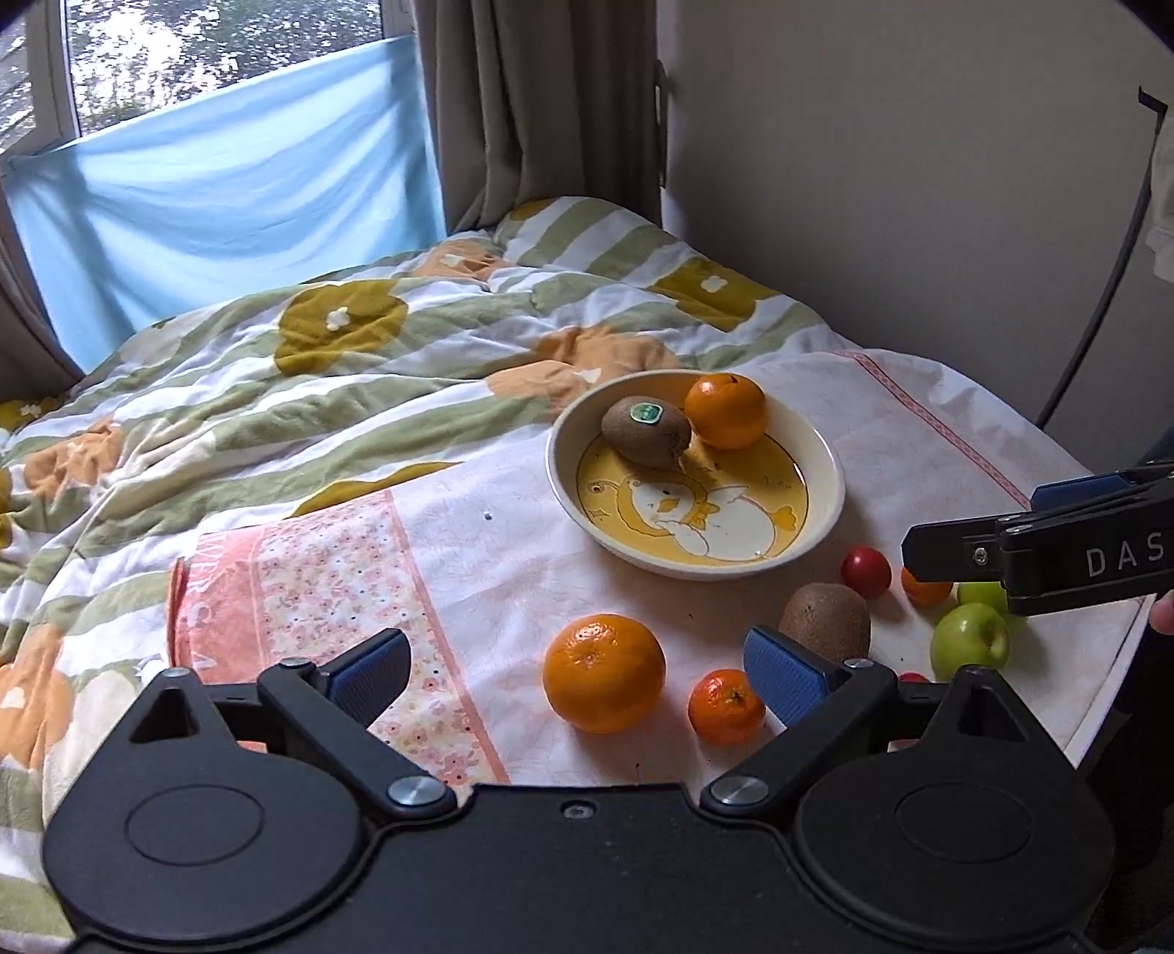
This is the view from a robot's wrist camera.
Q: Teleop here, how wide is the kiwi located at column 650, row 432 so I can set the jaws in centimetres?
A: 6.0
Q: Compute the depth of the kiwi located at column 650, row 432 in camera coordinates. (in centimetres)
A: 36.0
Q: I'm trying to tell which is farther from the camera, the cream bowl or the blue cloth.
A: blue cloth
